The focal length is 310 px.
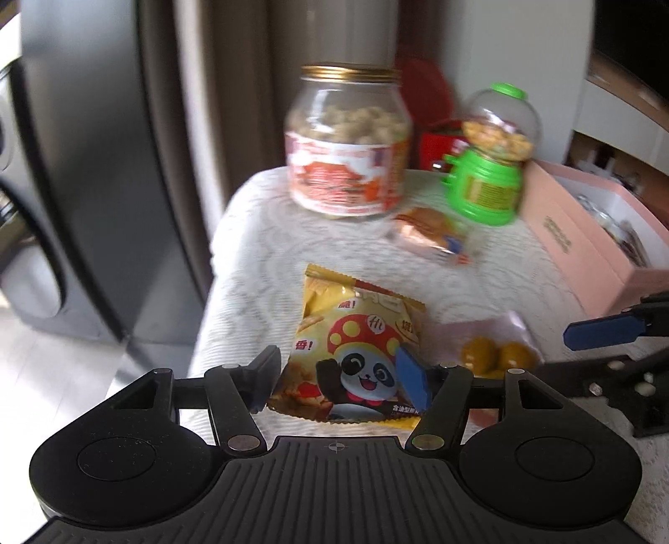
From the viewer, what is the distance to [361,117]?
0.776 feet

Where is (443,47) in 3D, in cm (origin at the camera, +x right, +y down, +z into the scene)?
(32.2, -68.5, 71.5)

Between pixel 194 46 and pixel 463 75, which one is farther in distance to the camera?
pixel 463 75

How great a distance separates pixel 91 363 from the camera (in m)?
0.726

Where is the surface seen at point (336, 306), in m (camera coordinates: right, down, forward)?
(0.000, 0.016, 0.168)

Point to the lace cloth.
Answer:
(259, 260)

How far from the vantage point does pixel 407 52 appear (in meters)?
0.858

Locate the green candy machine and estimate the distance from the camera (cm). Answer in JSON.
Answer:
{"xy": [484, 166], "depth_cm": 27.7}

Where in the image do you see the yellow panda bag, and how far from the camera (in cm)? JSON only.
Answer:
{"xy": [355, 347], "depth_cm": 14.4}

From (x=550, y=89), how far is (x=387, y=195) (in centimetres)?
85.8

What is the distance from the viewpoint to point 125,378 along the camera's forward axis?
70.8cm

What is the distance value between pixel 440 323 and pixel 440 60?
913mm

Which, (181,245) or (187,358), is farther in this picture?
(187,358)

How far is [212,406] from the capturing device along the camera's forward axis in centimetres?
7.4

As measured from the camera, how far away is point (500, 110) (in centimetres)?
23.7

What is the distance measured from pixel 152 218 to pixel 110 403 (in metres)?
0.533

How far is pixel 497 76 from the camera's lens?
0.663 m

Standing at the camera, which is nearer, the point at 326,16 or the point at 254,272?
the point at 254,272

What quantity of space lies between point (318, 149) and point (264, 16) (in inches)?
16.43

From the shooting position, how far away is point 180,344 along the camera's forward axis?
771mm
